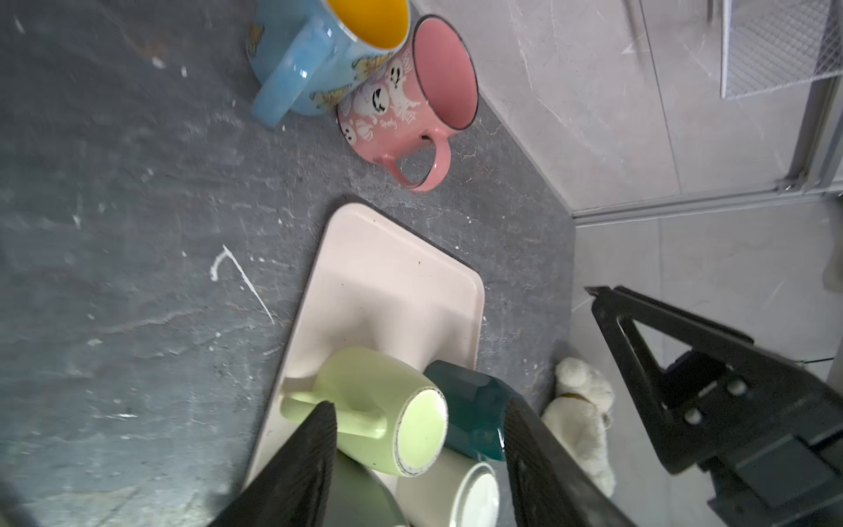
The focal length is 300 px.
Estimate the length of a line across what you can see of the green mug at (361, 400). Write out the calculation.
Actual size ≈ 12.2 cm
Edges: (317, 373), (441, 448)
Apparent size = sqrt((441 - 317)^2 + (448 - 373)^2) = 145 px
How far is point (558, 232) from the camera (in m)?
0.719
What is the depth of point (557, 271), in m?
0.697
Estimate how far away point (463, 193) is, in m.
0.453
